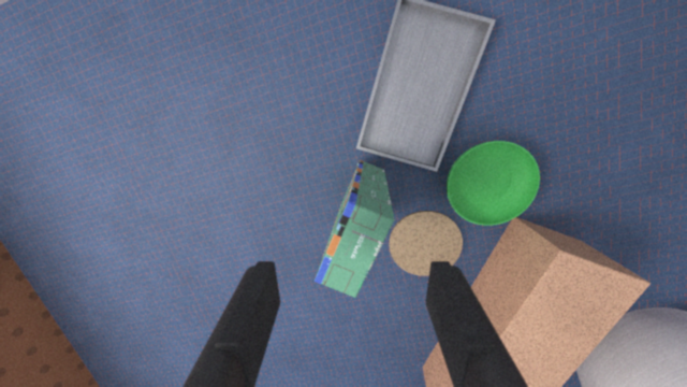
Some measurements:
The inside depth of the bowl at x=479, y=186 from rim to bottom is 2.0 cm.
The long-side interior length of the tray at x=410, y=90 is 13.9 cm.
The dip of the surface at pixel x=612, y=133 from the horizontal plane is 0°.
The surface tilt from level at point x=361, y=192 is 90°.
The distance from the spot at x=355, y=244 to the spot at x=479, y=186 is 19.5 cm.
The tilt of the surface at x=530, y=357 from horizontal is 0°.
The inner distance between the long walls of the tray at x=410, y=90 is 8.4 cm.
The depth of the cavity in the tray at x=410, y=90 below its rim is 1.1 cm.
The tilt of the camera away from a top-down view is 18°.
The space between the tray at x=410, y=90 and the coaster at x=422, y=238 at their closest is 5.0 cm.
